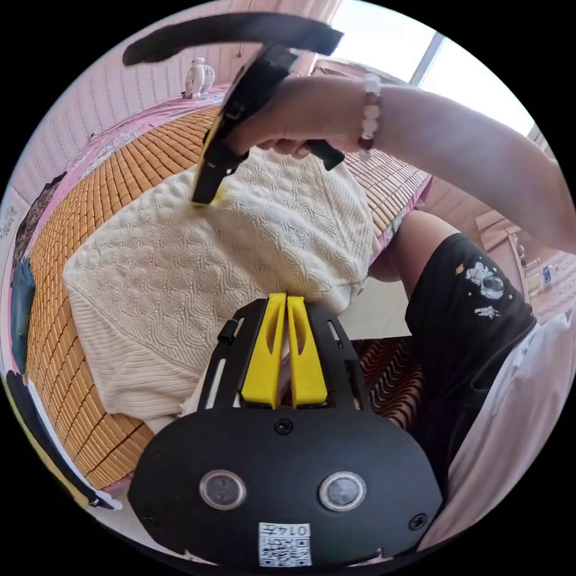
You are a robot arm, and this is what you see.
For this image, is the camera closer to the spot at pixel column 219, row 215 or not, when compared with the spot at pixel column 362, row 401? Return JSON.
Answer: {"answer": false}
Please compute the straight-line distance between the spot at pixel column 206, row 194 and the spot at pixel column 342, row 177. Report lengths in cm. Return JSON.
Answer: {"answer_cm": 21.2}
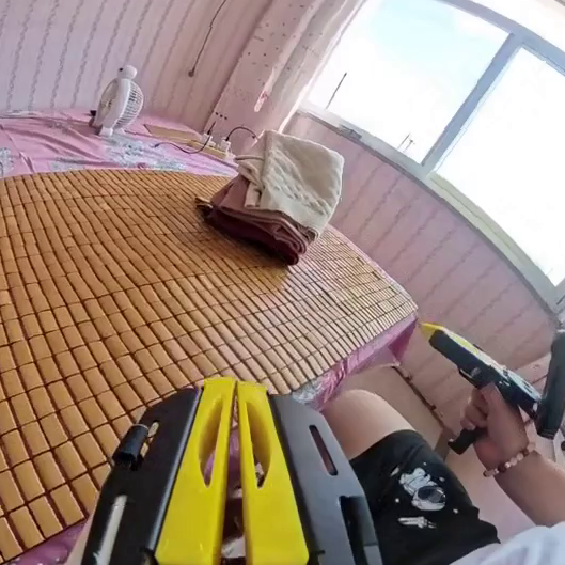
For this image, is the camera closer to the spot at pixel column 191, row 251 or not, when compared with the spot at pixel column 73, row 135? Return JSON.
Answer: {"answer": true}
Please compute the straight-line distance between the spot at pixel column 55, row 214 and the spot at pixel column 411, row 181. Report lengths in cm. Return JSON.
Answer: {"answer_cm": 152.3}
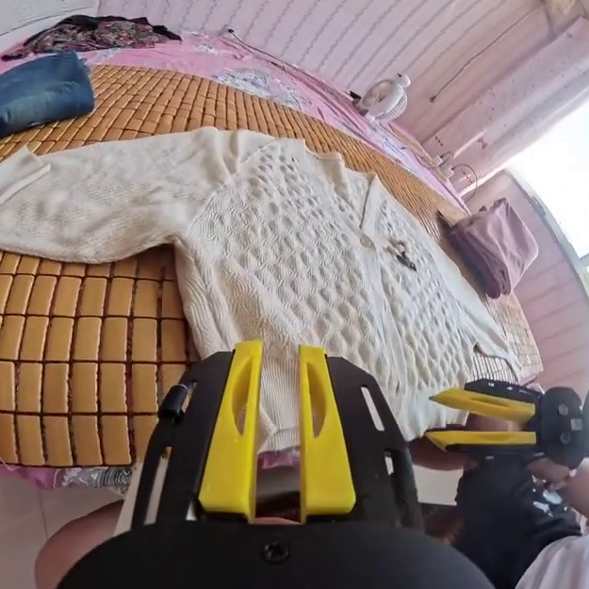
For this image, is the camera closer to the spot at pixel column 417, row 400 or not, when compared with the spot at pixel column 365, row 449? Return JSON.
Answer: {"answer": false}
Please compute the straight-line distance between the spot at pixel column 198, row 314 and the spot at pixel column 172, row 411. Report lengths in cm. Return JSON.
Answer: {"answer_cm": 14.7}
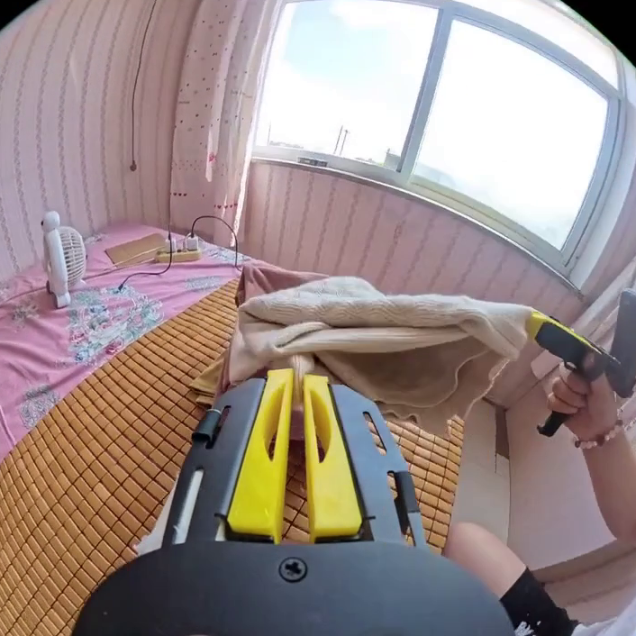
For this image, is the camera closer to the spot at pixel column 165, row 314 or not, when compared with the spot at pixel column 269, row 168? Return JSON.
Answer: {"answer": true}
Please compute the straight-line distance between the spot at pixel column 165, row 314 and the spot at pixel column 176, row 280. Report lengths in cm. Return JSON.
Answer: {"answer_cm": 19.5}
